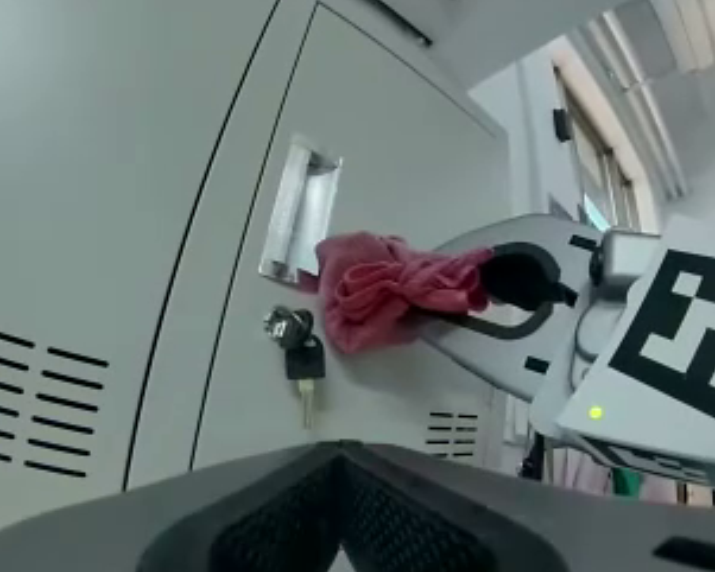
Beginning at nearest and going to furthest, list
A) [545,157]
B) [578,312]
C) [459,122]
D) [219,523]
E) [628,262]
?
1. [219,523]
2. [628,262]
3. [578,312]
4. [459,122]
5. [545,157]

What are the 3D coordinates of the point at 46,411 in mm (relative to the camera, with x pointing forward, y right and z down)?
(128, -143, 61)

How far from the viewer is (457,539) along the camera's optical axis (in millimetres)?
67

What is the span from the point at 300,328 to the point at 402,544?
0.120 meters

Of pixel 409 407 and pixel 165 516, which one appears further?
pixel 409 407

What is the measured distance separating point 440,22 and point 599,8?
529mm

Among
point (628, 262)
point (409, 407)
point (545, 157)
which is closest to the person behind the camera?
point (628, 262)

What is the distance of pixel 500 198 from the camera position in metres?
0.387

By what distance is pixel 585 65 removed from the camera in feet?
9.071

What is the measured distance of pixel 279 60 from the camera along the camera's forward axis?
0.230 m

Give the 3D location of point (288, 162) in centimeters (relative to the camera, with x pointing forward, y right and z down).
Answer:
(22.6, -4.5, -8.2)

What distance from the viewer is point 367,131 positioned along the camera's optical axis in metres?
0.274

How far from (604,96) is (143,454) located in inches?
173.56

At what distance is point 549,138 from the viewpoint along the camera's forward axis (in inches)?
68.44

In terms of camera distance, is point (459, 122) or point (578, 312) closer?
point (578, 312)

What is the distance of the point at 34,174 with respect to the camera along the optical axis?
133 millimetres

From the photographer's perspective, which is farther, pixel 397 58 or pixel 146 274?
pixel 397 58

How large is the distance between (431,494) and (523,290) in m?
0.151

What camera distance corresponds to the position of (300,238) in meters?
0.225

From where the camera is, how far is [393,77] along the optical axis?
0.306 metres

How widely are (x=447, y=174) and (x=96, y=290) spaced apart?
0.991ft

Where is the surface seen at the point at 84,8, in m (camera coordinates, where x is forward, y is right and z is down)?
(0.146, -0.163, -0.169)

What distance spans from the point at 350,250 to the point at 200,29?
181 mm
